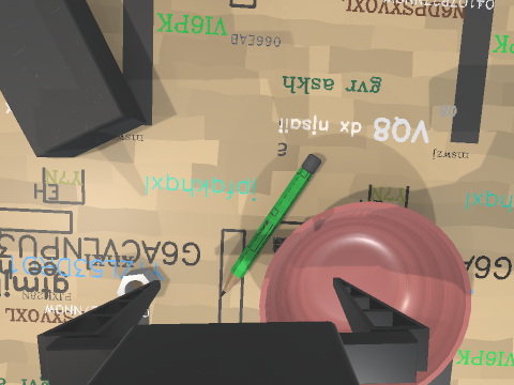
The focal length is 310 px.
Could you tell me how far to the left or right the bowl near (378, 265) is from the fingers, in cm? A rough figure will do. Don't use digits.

Right by eight centimetres

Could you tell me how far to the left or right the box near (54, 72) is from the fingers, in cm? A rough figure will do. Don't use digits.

Left by nine centimetres

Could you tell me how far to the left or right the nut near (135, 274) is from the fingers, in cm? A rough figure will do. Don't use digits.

Left by seven centimetres

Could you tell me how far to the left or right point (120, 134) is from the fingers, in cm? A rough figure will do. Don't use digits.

Left by seven centimetres

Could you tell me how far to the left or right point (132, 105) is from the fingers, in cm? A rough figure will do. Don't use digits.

Left by six centimetres

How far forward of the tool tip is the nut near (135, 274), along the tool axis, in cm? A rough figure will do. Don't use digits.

Three centimetres

